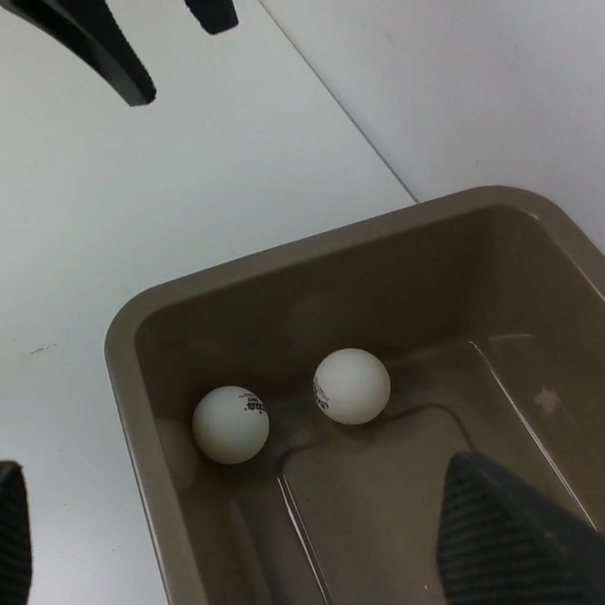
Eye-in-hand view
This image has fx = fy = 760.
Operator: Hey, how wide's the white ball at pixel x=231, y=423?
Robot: Close to 38 mm.
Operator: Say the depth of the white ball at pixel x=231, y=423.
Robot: Approximately 372 mm.
